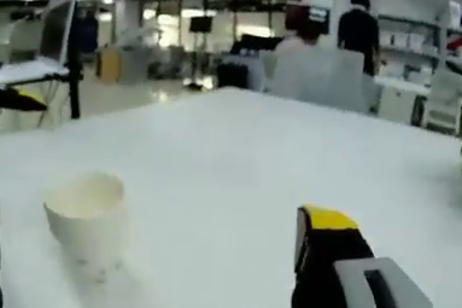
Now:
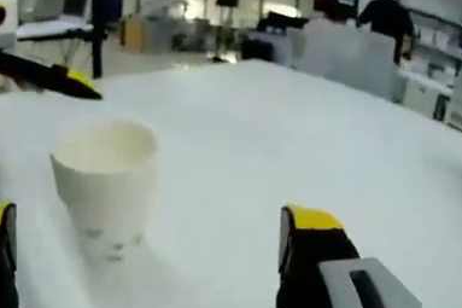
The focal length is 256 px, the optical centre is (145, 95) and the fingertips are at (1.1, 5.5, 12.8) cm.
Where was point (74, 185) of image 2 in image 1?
[62, 227]
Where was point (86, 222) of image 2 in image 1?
[72, 253]
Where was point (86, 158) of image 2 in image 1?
[70, 205]
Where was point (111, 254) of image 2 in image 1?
[95, 277]
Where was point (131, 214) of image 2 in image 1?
[109, 247]
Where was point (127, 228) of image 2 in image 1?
[107, 258]
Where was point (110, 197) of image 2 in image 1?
[91, 235]
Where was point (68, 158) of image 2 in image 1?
[56, 206]
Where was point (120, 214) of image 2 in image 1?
[100, 247]
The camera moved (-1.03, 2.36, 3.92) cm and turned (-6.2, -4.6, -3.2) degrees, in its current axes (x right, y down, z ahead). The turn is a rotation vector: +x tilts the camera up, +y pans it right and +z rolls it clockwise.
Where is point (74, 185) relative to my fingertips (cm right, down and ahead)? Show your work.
Match in image 1: (62, 227)
Lens distortion: too large to triangulate
Estimated depth ~ 14.4 cm
Right of the camera ~ -4.3 cm
Down from the camera ~ 5.5 cm
From the fingertips = (right, down, depth) - fingertips = (-4.3, 5.5, 14.4) - (1.1, 5.5, 12.8) = (-5.4, 0.0, 1.6) cm
Between the fingers? no
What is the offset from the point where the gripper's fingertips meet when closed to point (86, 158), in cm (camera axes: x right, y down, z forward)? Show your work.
Match in image 1: (70, 205)
Lens distortion: too large to triangulate
Estimated depth ~ 16.5 cm
Right of the camera ~ -4.0 cm
Down from the camera ~ 4.3 cm
From the fingertips = (right, down, depth) - fingertips = (-4.0, 4.3, 16.5) - (1.1, 5.5, 12.8) = (-5.1, -1.2, 3.7) cm
Between the fingers? no
